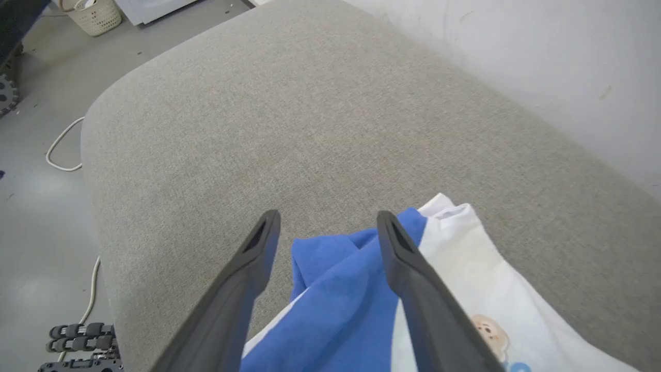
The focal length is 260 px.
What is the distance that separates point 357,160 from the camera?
0.808 feet

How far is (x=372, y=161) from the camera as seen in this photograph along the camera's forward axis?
244 millimetres

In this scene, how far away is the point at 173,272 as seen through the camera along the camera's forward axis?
0.736 feet

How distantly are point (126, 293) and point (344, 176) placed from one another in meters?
0.226

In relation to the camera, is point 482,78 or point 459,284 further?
point 482,78

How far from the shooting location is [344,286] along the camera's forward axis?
0.163 meters

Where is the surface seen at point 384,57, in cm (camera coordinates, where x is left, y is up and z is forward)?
(-7.4, 17.2, 34.1)

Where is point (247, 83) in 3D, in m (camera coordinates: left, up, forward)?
(0.107, 0.133, 0.332)

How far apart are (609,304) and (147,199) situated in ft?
1.341

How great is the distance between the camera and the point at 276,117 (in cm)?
29.1

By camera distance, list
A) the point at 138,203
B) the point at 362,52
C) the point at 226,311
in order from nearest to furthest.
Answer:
the point at 226,311 < the point at 138,203 < the point at 362,52

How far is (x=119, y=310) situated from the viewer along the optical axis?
0.718ft

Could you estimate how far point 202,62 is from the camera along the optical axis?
37.8 cm

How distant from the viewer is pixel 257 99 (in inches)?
12.33

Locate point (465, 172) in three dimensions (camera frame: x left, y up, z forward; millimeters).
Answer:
(-122, 11, 228)

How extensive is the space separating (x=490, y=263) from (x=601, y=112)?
0.969 feet

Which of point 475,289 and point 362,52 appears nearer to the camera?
point 475,289

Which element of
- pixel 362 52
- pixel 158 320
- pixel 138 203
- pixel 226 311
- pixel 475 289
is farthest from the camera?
pixel 362 52

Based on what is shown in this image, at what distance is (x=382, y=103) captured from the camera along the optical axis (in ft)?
0.944

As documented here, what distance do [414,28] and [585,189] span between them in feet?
1.301

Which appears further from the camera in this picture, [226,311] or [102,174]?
[102,174]

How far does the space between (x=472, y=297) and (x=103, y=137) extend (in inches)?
17.75

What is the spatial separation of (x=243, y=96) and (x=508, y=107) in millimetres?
306
